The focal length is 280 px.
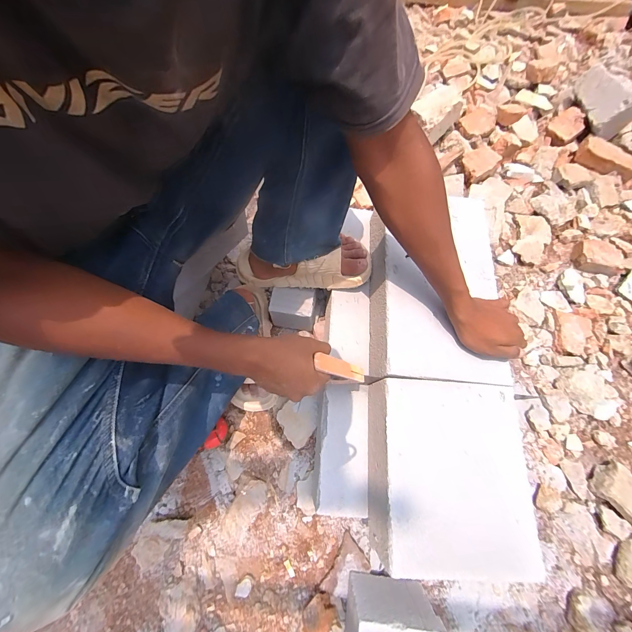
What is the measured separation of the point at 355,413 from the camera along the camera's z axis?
49.0 cm

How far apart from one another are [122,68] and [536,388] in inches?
31.83

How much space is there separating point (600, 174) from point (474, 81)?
1.640 ft

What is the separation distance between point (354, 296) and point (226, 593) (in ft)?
1.825

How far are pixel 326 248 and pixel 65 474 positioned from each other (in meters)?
0.445

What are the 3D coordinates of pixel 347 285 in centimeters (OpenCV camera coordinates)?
(6.1, -5.9, 54.2)

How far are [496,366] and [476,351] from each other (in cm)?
4.7

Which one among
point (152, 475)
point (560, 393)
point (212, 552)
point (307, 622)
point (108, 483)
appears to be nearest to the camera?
point (108, 483)

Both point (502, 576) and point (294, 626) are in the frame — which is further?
point (294, 626)

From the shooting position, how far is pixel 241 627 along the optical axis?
0.458 meters

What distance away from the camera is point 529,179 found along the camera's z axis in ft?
2.744

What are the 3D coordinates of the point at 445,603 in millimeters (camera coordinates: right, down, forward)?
(219, 484, 477)

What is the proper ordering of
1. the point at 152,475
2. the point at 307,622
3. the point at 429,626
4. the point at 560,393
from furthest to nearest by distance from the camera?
the point at 560,393
the point at 307,622
the point at 429,626
the point at 152,475

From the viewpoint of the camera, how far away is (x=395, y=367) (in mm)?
423

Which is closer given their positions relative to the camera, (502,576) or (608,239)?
(502,576)

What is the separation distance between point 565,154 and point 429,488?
3.480ft

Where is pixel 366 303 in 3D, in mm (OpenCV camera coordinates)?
(101, -24, 562)

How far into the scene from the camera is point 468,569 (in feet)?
1.116

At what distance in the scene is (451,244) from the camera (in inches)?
14.86

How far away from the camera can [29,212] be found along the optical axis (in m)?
0.207

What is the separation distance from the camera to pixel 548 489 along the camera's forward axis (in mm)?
545

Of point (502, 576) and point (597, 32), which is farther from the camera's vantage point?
point (597, 32)

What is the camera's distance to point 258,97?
0.279 meters
